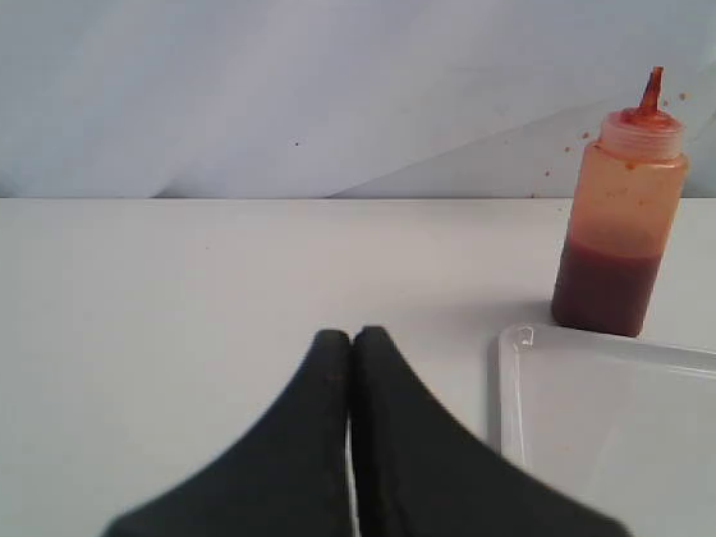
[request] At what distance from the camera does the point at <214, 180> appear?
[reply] The distance from the camera to the point at <214, 180> is 0.703 m.
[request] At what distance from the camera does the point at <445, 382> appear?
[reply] The distance from the camera to the point at <445, 382> is 0.451 m.
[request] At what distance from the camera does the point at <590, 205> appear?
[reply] The distance from the camera to the point at <590, 205> is 0.462 m.
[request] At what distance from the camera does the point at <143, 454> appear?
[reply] The distance from the camera to the point at <143, 454> is 0.382 m.
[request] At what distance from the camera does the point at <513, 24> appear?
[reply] The distance from the camera to the point at <513, 24> is 0.640 m.
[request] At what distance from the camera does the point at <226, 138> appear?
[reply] The distance from the camera to the point at <226, 138> is 0.676 m.
